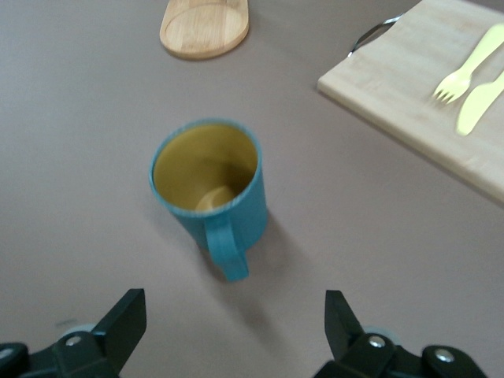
Q1. Is the tool tip left of the cup at (209, 186)? (Y/N)
A1. N

Q2. If the hand keeps moving straight where it points, how far until the fingertips are level with the cup at (209, 186)? In m, please. Number only.
A2. 0.145

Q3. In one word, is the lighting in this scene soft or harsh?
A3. Soft

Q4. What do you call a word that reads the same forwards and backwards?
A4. A palindrome

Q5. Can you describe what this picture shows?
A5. A blue mug with a yellow interior sits on a plain grayish surface, with wooden boards and pale yellow utensils near the top and two black gripper fingers at the bottom.

